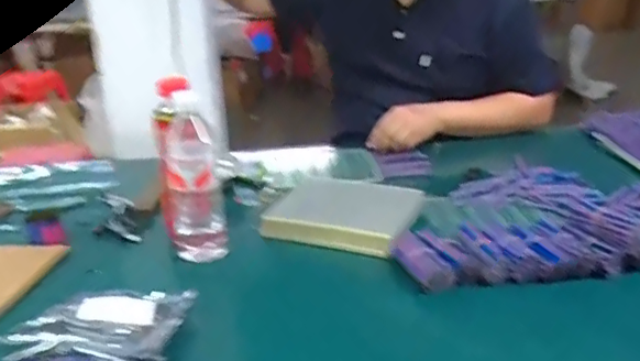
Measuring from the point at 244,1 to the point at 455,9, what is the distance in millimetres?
445

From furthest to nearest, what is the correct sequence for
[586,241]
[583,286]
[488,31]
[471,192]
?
[488,31] → [471,192] → [586,241] → [583,286]

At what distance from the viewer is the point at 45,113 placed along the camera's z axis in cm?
229.8

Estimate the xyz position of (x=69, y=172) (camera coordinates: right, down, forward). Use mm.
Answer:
(-415, -14, 1039)

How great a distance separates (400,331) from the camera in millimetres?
755

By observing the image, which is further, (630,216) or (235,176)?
(235,176)

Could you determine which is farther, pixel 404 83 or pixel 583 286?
pixel 404 83

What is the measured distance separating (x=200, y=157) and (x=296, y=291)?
0.225m

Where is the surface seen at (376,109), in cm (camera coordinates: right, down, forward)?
(12.6, -15.8, 139.2)

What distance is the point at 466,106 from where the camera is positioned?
3.686 ft

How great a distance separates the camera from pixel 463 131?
1.205 metres

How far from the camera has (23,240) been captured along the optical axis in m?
0.867

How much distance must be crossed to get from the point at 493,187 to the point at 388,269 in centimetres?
28.9

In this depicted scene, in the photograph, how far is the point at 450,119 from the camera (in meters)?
1.153

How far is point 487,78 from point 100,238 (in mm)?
733

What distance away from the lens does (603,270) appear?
30.63 inches

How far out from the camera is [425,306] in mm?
741

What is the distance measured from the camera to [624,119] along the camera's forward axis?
1.189 meters

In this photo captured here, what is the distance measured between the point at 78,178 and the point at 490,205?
676 millimetres

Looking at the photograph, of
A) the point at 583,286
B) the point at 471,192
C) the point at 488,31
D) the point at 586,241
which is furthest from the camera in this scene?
the point at 488,31

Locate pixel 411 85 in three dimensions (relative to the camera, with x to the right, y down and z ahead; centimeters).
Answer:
(19.1, -19.8, 130.2)

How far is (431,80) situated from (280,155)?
1.118 feet

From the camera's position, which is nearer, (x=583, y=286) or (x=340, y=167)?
(x=583, y=286)
